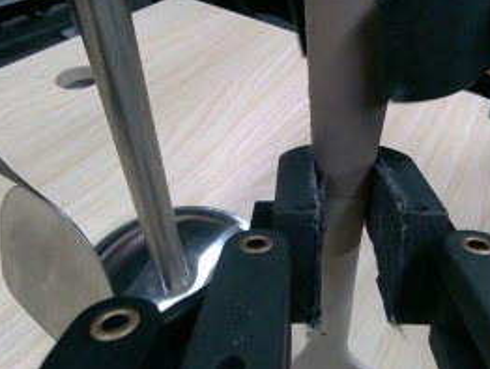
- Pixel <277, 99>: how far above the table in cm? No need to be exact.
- Its height is 0 cm.
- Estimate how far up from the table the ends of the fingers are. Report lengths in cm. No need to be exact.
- I'd estimate 19 cm.
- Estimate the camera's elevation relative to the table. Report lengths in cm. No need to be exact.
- The camera is at 27 cm.
